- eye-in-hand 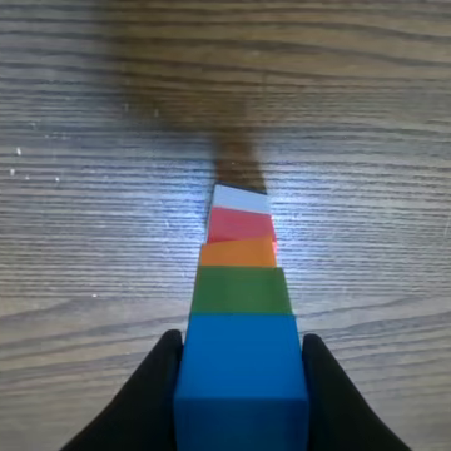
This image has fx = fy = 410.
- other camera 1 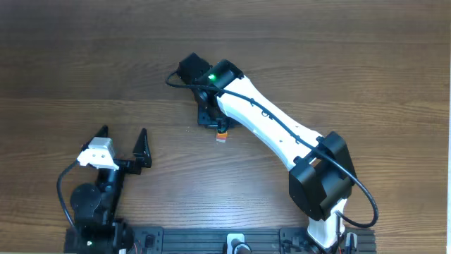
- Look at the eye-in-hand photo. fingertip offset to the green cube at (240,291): 0 millimetres left, 8 millimetres up and 15 millimetres forward
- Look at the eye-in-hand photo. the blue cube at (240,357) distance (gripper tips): 16 millimetres
